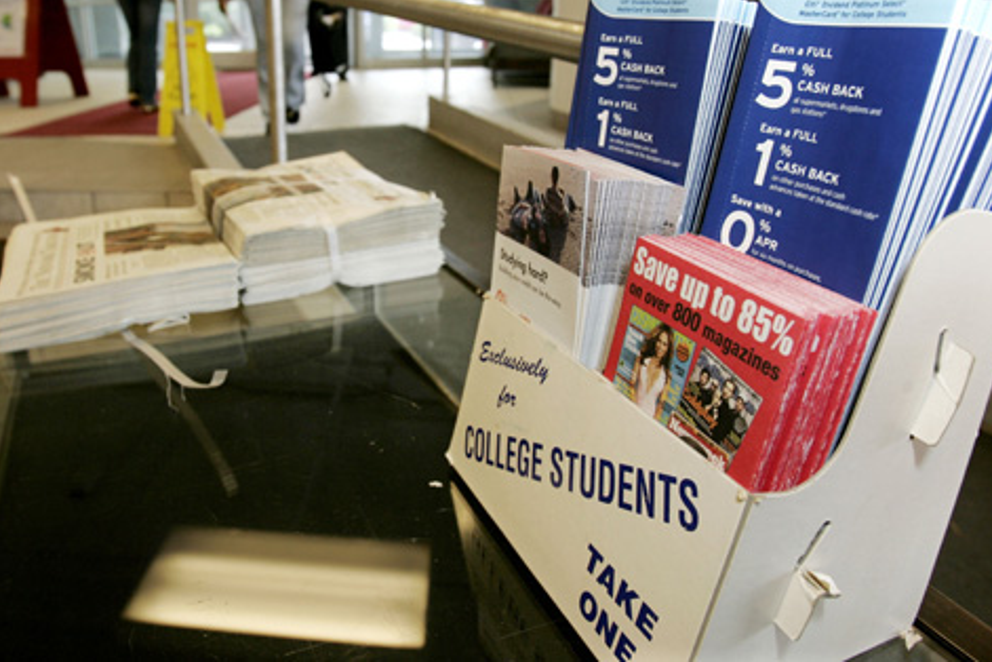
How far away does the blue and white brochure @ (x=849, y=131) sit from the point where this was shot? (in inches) 19.9 in
